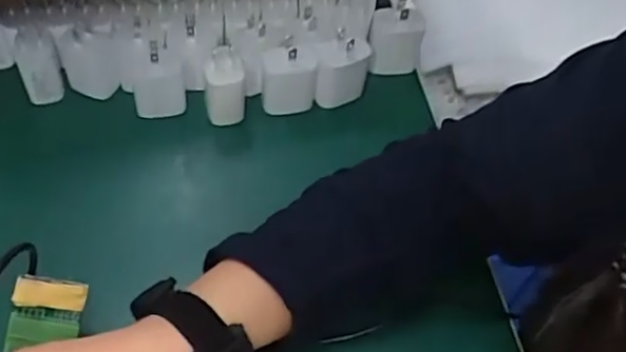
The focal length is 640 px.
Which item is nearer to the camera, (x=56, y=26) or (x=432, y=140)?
(x=432, y=140)

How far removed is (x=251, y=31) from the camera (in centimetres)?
49.4

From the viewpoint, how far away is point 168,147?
0.50 meters

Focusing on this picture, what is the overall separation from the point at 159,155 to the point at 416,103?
21.6 cm

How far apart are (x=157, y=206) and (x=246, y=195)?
0.242 feet

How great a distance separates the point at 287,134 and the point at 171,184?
0.334 feet

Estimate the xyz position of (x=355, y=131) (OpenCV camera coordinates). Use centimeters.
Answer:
(3.3, -3.6, 53.3)

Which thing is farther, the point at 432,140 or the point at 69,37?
the point at 69,37

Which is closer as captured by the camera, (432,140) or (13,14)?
(432,140)

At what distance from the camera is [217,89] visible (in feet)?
1.54

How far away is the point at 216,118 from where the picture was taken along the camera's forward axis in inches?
19.53

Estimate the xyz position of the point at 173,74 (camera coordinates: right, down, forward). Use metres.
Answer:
(-0.105, -0.077, 0.473)

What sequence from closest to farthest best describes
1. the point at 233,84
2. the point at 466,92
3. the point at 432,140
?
the point at 432,140, the point at 233,84, the point at 466,92

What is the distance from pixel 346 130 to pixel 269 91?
0.08 metres

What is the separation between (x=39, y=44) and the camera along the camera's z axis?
0.46m

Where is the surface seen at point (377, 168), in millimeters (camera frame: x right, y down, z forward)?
(39, -5, 414)

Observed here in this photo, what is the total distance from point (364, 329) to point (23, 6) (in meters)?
0.36

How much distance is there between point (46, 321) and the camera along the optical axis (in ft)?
1.18

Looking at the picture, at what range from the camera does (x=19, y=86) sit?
1.673 ft

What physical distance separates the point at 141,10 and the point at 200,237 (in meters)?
0.19

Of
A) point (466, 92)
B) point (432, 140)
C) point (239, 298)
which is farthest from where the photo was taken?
point (466, 92)

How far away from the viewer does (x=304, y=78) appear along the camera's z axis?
486mm

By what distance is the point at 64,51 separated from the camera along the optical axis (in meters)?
0.48
